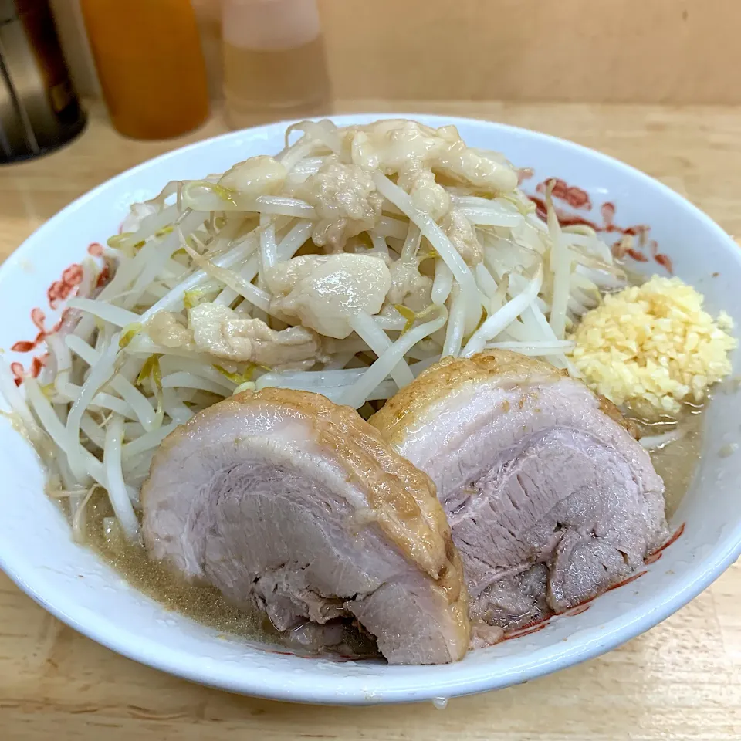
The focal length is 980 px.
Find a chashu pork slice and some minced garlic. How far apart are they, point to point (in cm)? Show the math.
Chashu pork slice: pixel (309, 523), depth ≈ 25.3 cm
Minced garlic: pixel (653, 346), depth ≈ 31.8 cm
Gap in the image plane ≈ 11.7 cm
Depth gap = 31.8 − 25.3 = 6.5 cm
Distance = √(gap in the image plane² + depth gap²) = √(11.7² + 6.5²) = 13.4 cm
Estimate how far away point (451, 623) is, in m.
0.24
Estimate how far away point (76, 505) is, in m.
0.30
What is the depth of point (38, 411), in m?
0.31
